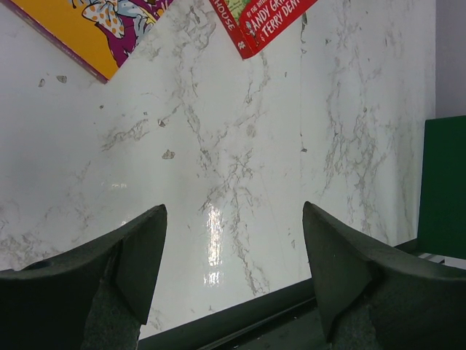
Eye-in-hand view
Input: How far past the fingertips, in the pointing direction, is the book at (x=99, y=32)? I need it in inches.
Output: 4.0 inches
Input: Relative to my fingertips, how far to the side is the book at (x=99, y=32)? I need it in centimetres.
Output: left 8.5 centimetres
